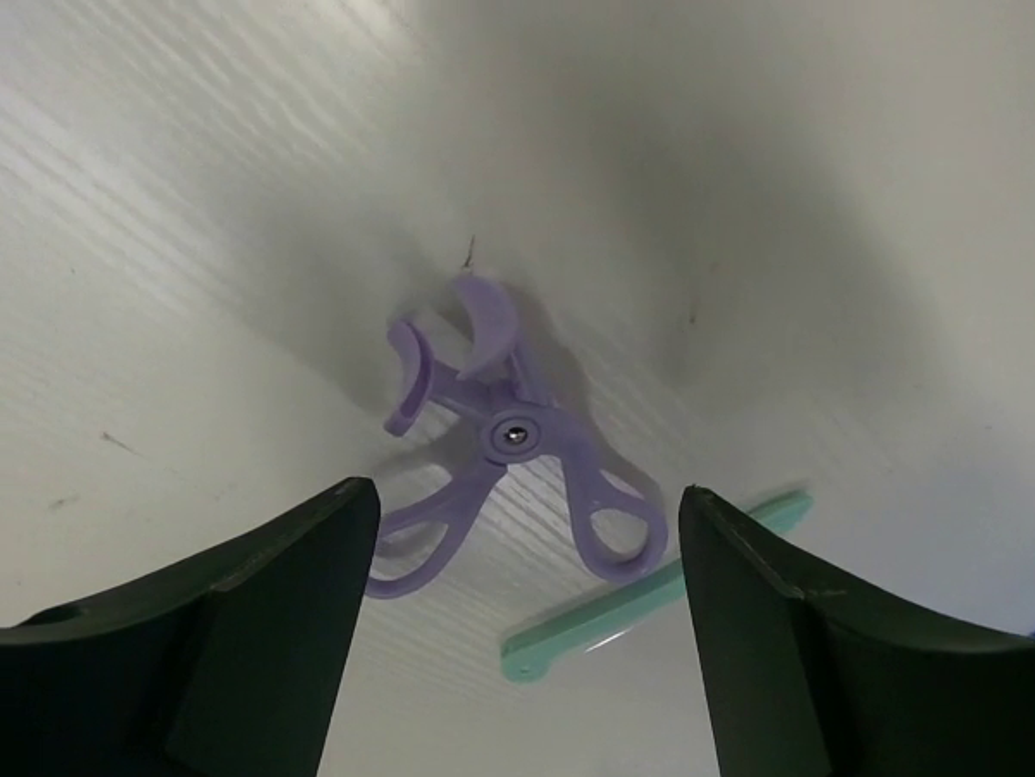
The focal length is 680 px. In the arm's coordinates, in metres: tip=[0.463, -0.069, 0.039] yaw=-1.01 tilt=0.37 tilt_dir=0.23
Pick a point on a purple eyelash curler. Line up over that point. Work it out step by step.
Purple eyelash curler: pixel (508, 438)
Spot straight below the gripper: (519, 464)
Offset right in the picture ≈ -0.002 m
Offset up in the picture ≈ 0.007 m
Picture right, in the arm's axes = (cos(yaw), sin(yaw)) = (cos(-1.01), sin(-1.01)) = (0.532, -0.847)
Picture up, in the arm's axes = (-sin(yaw), cos(yaw)) = (0.847, 0.532)
Move = offset right · picture right + offset up · picture up = -0.002 · (0.532, -0.847) + 0.007 · (0.847, 0.532) = (0.005, 0.005) m
New position = tip + move = (0.463, -0.069) + (0.005, 0.005) = (0.468, -0.064) m
Length of the move = √(0.005² + 0.005²) = 0.007 m
Lined up before moving (within 0.02 m)? 0.007 < 0.02, so yes
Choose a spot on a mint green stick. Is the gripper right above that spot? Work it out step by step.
Mint green stick: pixel (655, 586)
Spot straight below the gripper: (519, 464)
Offset right in the picture ≈ 0.041 m
Offset up in the picture ≈ -0.054 m
Picture right, in the arm's axes = (cos(yaw), sin(yaw)) = (cos(-1.01), sin(-1.01)) = (0.532, -0.847)
Picture up, in the arm's axes = (-sin(yaw), cos(yaw)) = (0.847, 0.532)
Move = offset right · picture right + offset up · picture up = 0.041 · (0.532, -0.847) + (-0.054) · (0.847, 0.532) = (-0.024, -0.063) m
New position = tip + move = (0.463, -0.069) + (-0.024, -0.063) = (0.439, -0.132) m
Length of the move = √((-0.024)² + (-0.063)²) = 0.067 m
Lined up (within 0.02 m)? 0.067 ≥ 0.02, so no
